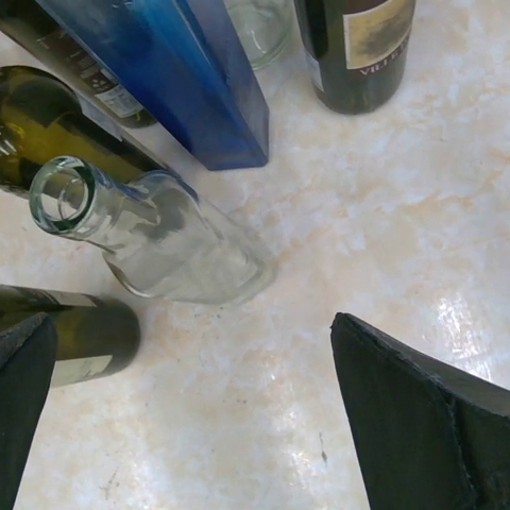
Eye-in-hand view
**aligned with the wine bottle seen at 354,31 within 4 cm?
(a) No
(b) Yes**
(a)

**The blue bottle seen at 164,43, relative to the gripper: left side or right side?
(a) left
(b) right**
(a)

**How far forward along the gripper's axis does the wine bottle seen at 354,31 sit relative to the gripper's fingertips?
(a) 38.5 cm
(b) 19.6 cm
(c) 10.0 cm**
(b)

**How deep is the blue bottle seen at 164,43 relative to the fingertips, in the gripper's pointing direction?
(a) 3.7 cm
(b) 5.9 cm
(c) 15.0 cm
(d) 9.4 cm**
(c)

